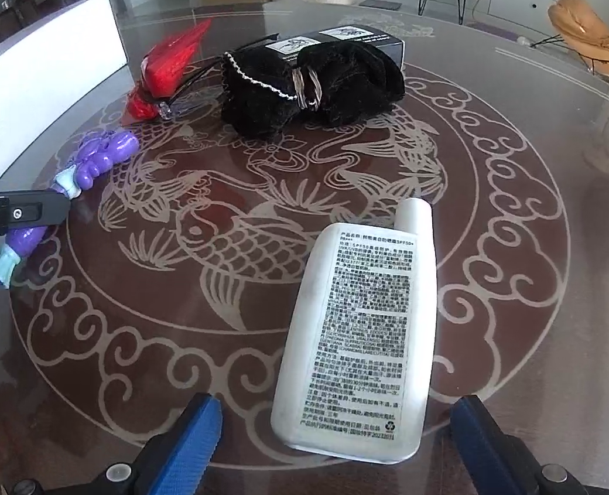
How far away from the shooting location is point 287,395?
0.10 meters

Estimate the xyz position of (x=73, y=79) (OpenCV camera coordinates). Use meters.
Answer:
(-0.238, -0.182, 0.287)

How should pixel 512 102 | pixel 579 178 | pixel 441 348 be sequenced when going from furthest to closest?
pixel 512 102 > pixel 579 178 > pixel 441 348

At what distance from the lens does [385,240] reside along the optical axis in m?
0.13

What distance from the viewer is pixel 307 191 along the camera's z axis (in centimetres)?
17.8

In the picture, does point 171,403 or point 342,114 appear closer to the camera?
point 171,403

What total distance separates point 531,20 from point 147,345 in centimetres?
278.8

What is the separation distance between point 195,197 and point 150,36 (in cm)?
40.2

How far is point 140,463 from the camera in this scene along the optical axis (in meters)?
0.07

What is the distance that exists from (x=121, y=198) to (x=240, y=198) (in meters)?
0.08

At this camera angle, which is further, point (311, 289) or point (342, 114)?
point (342, 114)

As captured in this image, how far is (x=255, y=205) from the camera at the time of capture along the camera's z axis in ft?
0.57

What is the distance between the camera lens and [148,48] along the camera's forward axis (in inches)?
14.71

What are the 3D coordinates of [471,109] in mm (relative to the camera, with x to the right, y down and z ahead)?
(117, -104, 228)

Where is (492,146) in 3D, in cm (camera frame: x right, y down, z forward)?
(11.6, -6.8, 20.0)

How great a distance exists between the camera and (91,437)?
0.358ft

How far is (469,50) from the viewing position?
31.2cm

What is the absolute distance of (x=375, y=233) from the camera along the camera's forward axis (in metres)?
0.13

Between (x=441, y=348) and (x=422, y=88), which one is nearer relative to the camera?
(x=441, y=348)

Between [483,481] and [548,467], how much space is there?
2.0cm

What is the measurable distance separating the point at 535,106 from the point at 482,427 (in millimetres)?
270

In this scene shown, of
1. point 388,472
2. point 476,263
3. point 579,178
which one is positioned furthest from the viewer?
point 579,178

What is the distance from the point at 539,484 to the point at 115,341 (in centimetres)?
15.7
